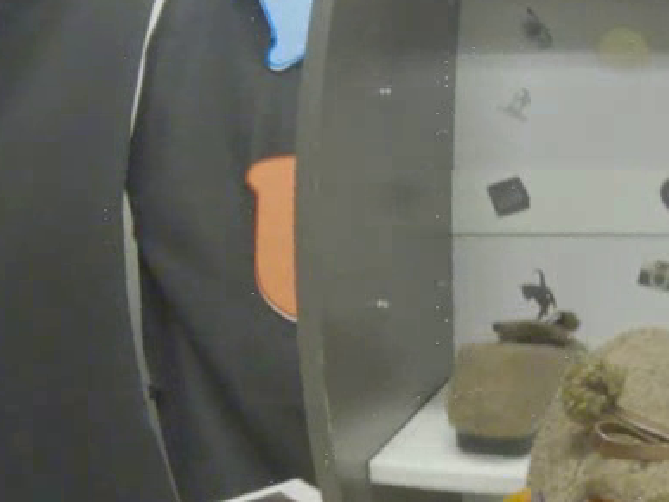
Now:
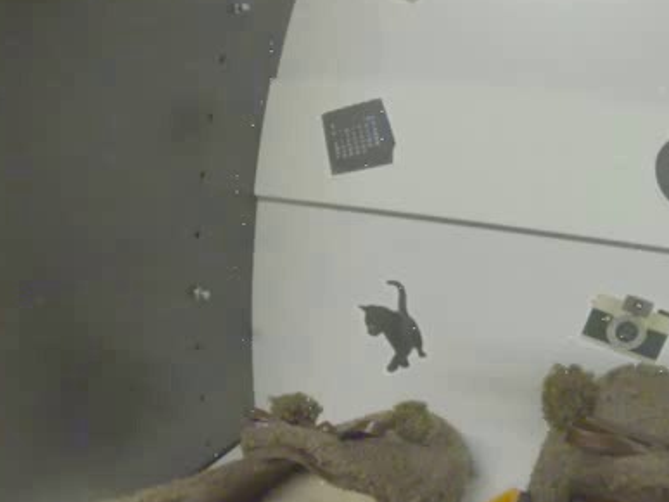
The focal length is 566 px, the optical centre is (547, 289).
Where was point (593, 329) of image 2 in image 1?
[642, 280]
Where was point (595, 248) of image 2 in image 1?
[637, 239]
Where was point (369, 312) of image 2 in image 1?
[524, 288]
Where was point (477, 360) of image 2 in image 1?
[586, 303]
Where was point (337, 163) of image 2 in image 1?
[499, 211]
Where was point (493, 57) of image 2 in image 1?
[573, 149]
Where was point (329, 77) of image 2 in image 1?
[485, 166]
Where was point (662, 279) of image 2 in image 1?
out of view
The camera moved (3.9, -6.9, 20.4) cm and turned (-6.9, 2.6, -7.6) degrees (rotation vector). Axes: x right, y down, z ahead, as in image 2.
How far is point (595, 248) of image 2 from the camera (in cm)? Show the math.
Same point in image 1: (637, 239)
Lens distortion: too large to triangulate
Estimated depth ≈ 20.0 cm
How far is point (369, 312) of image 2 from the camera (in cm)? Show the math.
Same point in image 1: (524, 288)
Lens distortion: too large to triangulate
Estimated depth ≈ 20.7 cm
